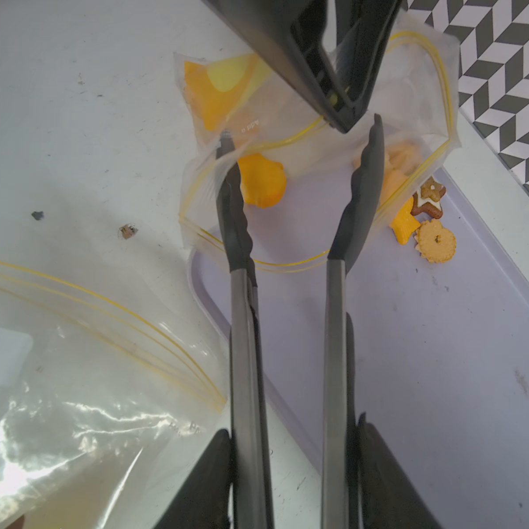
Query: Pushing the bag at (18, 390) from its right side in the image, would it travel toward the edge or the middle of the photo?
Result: the edge
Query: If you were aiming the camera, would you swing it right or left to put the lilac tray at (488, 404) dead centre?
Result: right
